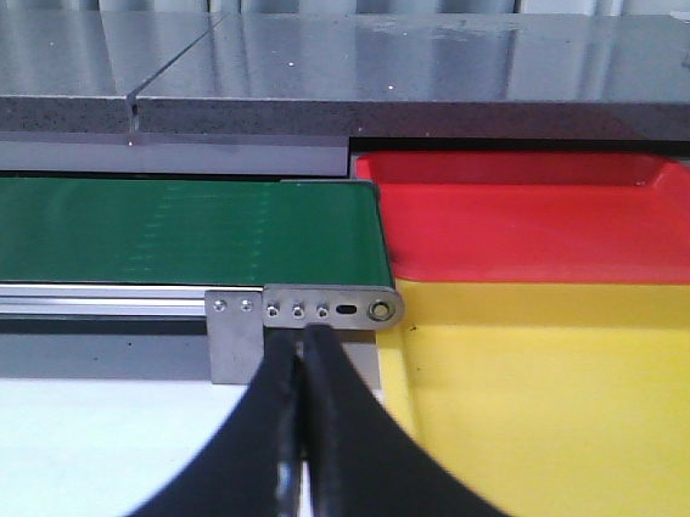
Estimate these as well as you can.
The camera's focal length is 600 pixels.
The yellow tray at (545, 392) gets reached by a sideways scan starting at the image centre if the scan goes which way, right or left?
right
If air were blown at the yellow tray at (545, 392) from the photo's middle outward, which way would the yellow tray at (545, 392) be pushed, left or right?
right
